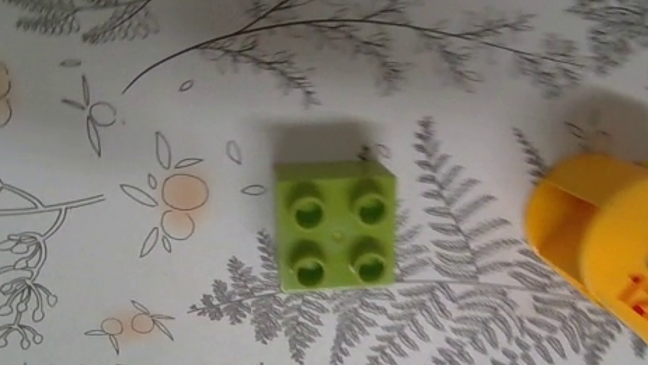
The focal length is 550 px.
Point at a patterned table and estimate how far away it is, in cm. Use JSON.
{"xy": [27, 30], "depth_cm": 13.9}
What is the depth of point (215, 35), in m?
0.145
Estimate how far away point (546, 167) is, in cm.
16.7
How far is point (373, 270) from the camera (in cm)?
14.7
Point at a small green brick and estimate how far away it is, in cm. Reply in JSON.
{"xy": [334, 225], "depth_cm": 14.2}
